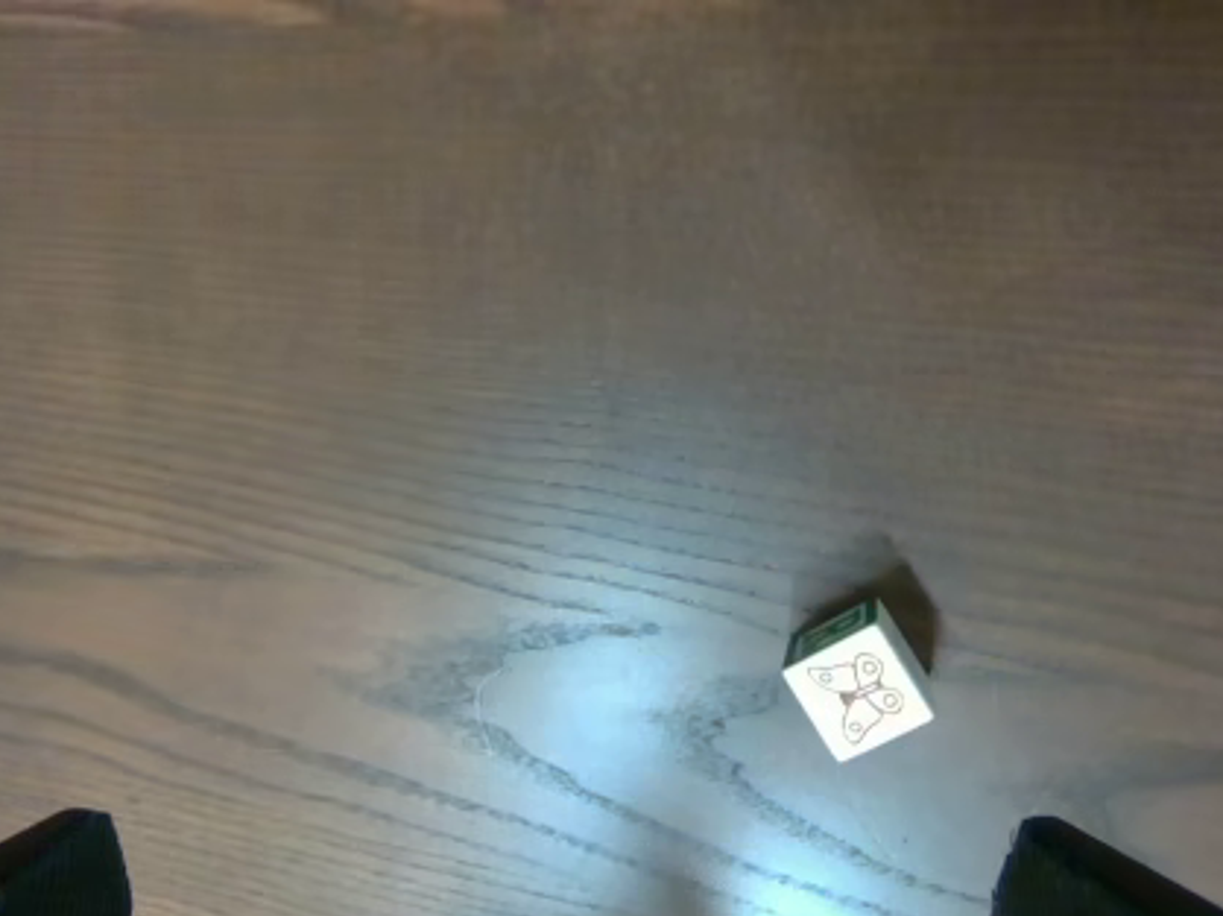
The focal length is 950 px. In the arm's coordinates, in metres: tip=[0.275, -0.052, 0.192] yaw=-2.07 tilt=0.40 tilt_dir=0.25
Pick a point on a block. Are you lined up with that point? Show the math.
Block: pixel (852, 668)
Spot straight below the gripper: (735, 531)
Gap right in the picture ≈ 0.036 m
Gap up in the picture ≈ -0.030 m
Picture right, in the arm's axes = (cos(yaw), sin(yaw)) = (cos(-2.07), sin(-2.07)) = (-0.479, -0.878)
Picture up, in the arm's axes = (-sin(yaw), cos(yaw)) = (0.878, -0.479)
Move = gap right * picture right + gap up * picture up = 0.036 * (-0.479, -0.878) + (-0.030) * (0.878, -0.479) = (-0.044, -0.017) m
Target = tip + move = (0.275, -0.052) + (-0.044, -0.017) = (0.231, -0.069) m
Length of the move = sqrt((-0.044)^2 + (-0.017)^2) = 0.047 m
Lined up (within 0.02 m)? 0.047 >= 0.02, so no
